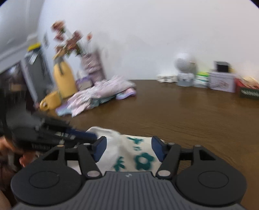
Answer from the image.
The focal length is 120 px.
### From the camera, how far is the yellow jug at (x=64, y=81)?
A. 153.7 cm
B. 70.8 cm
B.

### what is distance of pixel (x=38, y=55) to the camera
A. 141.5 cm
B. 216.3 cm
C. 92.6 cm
B.

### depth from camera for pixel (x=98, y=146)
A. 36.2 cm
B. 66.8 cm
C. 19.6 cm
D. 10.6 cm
D.

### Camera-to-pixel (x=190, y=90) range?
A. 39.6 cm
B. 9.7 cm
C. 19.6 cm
A.

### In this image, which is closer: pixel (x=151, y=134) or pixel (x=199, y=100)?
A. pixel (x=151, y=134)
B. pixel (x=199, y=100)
A.

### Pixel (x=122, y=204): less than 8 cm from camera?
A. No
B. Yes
B.

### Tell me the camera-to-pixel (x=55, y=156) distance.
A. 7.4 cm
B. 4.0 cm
A.

